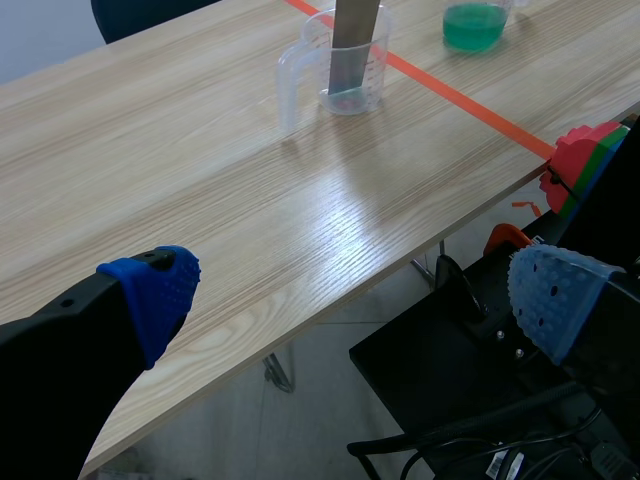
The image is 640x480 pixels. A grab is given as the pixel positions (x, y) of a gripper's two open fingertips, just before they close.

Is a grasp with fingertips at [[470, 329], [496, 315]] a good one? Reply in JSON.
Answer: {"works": false, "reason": "misses"}

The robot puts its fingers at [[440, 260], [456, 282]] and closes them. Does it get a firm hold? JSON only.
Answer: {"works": false, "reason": "too_narrow"}

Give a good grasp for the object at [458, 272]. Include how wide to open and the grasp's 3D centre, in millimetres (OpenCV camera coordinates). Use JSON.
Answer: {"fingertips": [[437, 289], [467, 266]], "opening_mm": 57, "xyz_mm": [182, 42, 550]}

